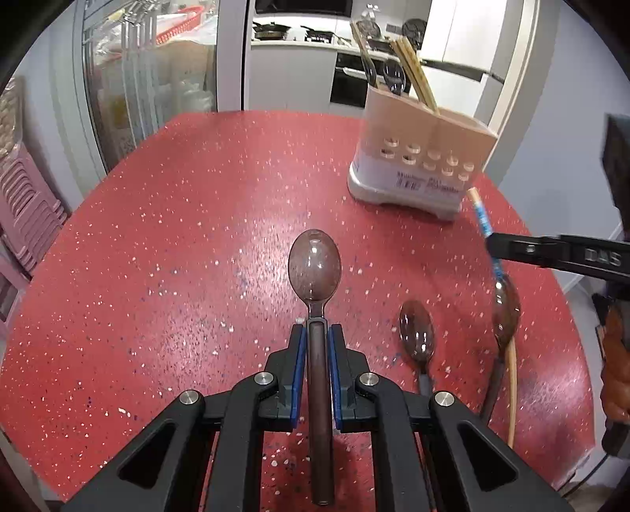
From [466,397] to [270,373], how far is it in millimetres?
161

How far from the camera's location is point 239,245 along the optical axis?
0.213m

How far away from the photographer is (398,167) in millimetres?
237

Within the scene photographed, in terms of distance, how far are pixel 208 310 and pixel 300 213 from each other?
136 millimetres

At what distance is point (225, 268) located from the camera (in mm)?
197

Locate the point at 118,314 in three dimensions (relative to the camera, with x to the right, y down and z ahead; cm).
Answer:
(-16.9, 3.8, 15.3)

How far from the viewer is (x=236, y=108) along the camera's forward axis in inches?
19.42

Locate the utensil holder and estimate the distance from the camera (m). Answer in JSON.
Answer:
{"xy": [421, 165], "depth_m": 0.229}

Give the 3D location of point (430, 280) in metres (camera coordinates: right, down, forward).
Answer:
(0.107, 0.010, 0.214)

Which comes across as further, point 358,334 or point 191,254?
point 191,254

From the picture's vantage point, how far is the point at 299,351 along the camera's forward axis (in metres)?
0.100

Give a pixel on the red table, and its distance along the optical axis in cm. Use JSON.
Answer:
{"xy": [177, 243], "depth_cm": 20.7}

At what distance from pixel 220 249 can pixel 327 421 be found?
0.174 metres

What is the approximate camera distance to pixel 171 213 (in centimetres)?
23.2

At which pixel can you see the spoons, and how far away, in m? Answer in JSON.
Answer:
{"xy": [394, 78], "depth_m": 0.205}

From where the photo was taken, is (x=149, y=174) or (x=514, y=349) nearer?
(x=514, y=349)

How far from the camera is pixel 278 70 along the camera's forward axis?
1.403 meters

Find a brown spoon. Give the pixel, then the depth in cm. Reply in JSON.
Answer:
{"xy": [314, 268], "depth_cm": 13.9}

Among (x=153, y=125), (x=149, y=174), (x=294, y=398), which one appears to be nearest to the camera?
(x=294, y=398)

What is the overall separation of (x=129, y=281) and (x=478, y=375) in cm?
31.8

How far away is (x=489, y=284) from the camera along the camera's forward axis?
0.729ft
